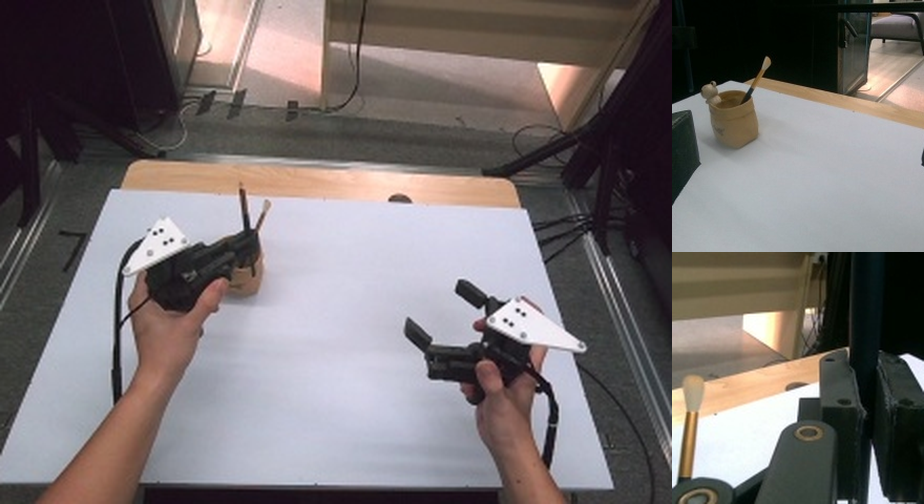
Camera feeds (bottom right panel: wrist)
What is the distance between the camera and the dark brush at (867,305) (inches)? around 3.7 inches
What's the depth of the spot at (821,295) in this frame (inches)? around 76.2 inches
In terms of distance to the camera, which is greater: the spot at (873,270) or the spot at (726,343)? the spot at (726,343)
